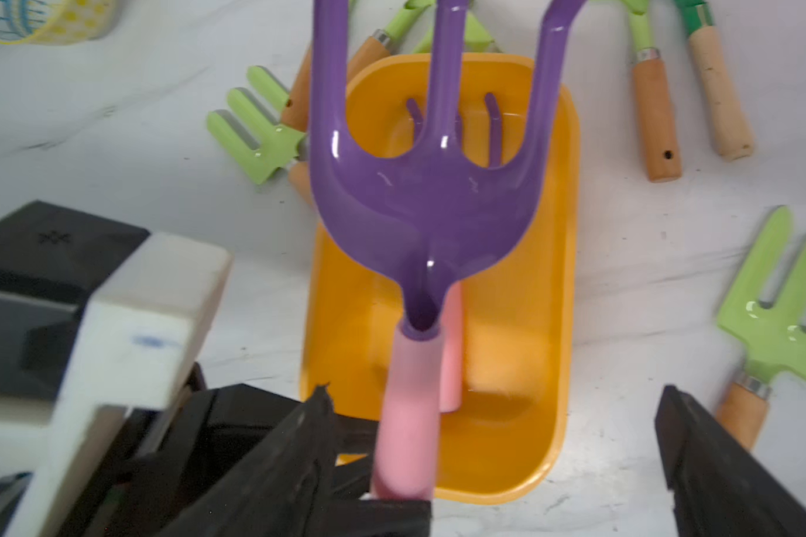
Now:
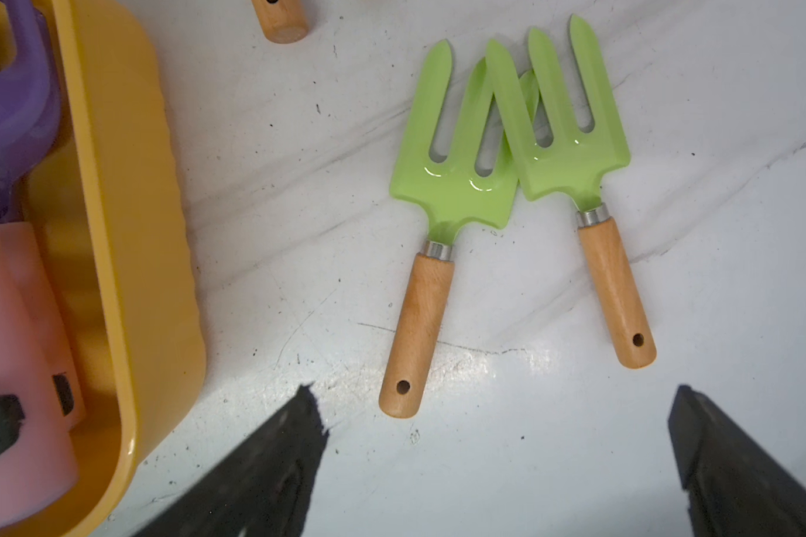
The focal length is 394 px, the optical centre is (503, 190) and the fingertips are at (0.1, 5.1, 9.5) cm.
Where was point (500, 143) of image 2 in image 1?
out of view
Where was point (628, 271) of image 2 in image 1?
out of view
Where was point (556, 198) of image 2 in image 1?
out of view
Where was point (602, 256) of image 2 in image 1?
out of view
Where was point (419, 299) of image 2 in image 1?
[738, 427]
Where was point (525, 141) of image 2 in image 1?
out of view
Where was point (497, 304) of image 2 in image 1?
[793, 454]
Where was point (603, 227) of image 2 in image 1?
out of view
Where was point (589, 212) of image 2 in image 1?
out of view
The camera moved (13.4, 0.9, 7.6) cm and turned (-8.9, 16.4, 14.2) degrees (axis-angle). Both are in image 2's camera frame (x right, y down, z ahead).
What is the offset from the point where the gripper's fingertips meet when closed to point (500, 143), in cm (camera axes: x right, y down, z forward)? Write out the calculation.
Same point in image 1: out of view, so can't triangulate
Estimated depth ≈ 23.0 cm
Right of the camera = (x - centre x) × depth / focal length = (500 - 503) × 23.0 / 394 = -0.2 cm
Down from the camera = (y - centre y) × depth / focal length = (143 - 190) × 23.0 / 394 = -2.7 cm
Offset = (right, down, depth) - fingertips = (-0.2, -2.7, 23.0) - (0.1, 5.1, 9.5) = (-0.3, -7.8, 13.5) cm
Is that point where the fingertips would close? no
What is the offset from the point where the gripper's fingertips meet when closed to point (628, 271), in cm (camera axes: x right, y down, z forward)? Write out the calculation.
Same point in image 1: out of view, so can't triangulate
Estimated depth ≈ 22.2 cm
Right of the camera ≈ 7.1 cm
Down from the camera ≈ 4.3 cm
Offset = (right, down, depth) - fingertips = (7.1, 4.3, 22.2) - (0.1, 5.1, 9.5) = (7.0, -0.8, 12.7) cm
Is that point where the fingertips would close? no
